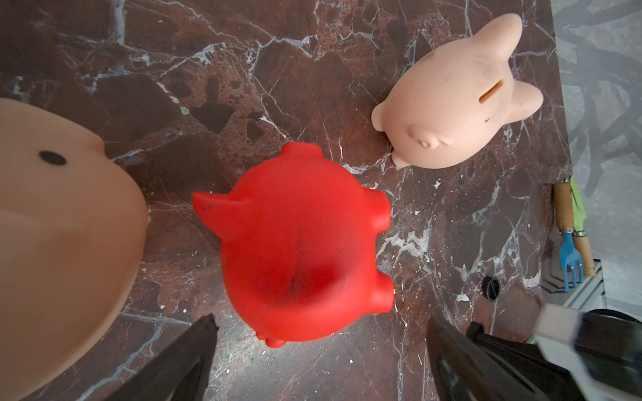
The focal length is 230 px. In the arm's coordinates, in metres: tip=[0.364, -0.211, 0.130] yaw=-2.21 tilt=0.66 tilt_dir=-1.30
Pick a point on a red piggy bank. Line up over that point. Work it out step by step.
Red piggy bank: at (293, 194)
Spot straight below the gripper: (308, 313)
Error right in the image ≈ -0.005 m
Error up in the image ≈ 0.054 m
Image right, in the arm's axes = (cos(yaw), sin(yaw)) = (cos(-2.21), sin(-2.21)) = (-0.597, -0.803)
Image up, in the arm's axes = (-sin(yaw), cos(yaw)) = (0.803, -0.597)
Move = error right × image right + error up × image up = -0.005 × (-0.597, -0.803) + 0.054 × (0.803, -0.597) = (0.046, -0.028) m
Goal = tip + move = (0.364, -0.211) + (0.046, -0.028) = (0.410, -0.239) m
Length of the move = √(0.046² + (-0.028)²) = 0.054 m
Lined up before the move (within 0.02 m)? 0.054 ≥ 0.02, so no
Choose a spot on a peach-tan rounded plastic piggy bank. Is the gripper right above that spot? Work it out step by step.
Peach-tan rounded plastic piggy bank: at (72, 204)
Spot straight below the gripper: (308, 313)
Error right in the image ≈ -0.091 m
Error up in the image ≈ 0.050 m
Image right, in the arm's axes = (cos(yaw), sin(yaw)) = (cos(-2.21), sin(-2.21)) = (-0.597, -0.803)
Image up, in the arm's axes = (-sin(yaw), cos(yaw)) = (0.803, -0.597)
Move = error right × image right + error up × image up = -0.091 × (-0.597, -0.803) + 0.050 × (0.803, -0.597) = (0.094, 0.043) m
Goal = tip + move = (0.364, -0.211) + (0.094, 0.043) = (0.458, -0.168) m
Length of the move = √(0.094² + 0.043²) = 0.103 m
Lined up (within 0.02 m)? 0.103 ≥ 0.02, so no
